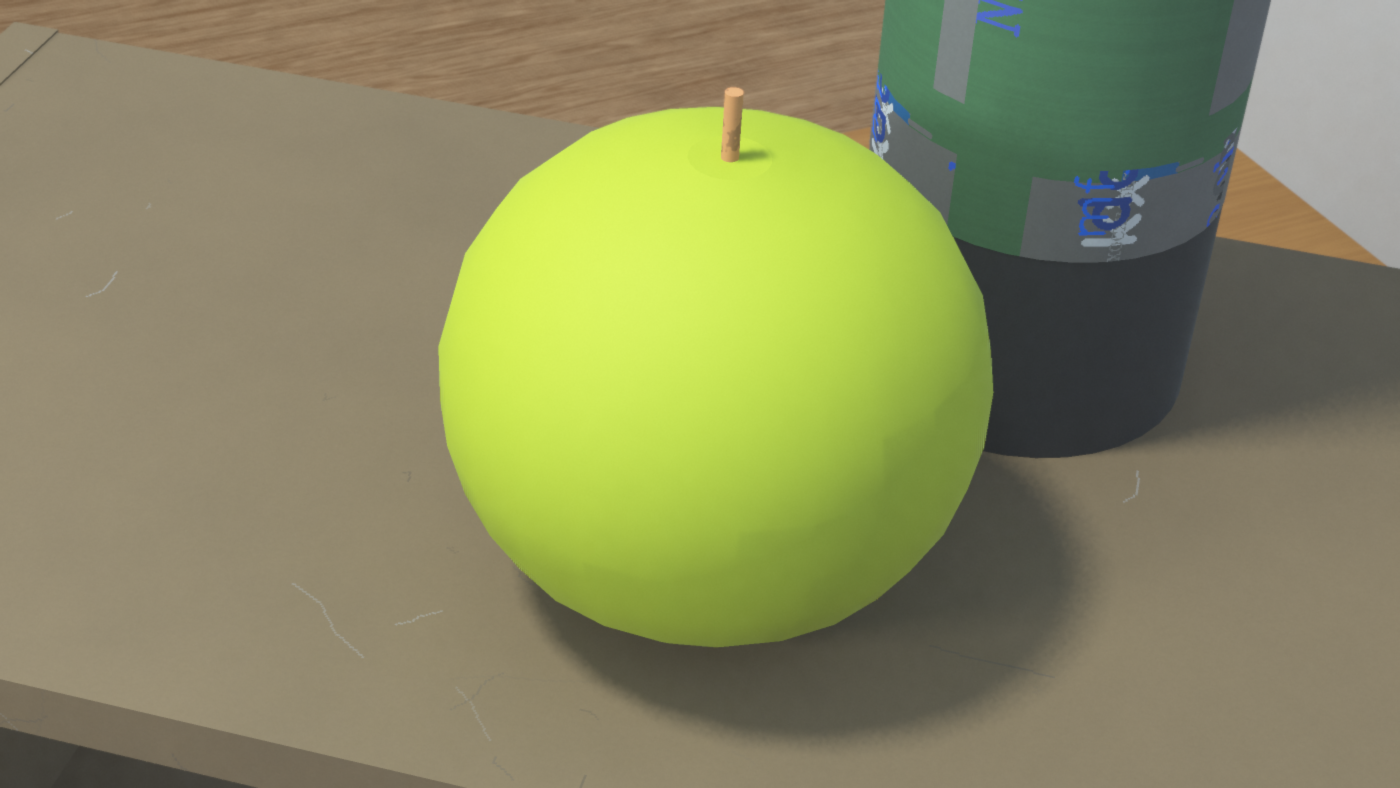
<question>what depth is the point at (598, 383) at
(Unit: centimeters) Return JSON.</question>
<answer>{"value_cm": 27.9}</answer>
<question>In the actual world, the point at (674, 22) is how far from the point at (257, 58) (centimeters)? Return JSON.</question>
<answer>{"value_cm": 54.2}</answer>
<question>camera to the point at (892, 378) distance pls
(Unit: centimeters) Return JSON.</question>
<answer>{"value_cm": 28.3}</answer>
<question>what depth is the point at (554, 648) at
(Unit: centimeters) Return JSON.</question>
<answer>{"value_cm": 32.2}</answer>
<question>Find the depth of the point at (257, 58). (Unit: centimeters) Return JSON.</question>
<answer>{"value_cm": 269.6}</answer>
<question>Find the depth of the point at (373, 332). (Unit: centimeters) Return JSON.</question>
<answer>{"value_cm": 38.3}</answer>
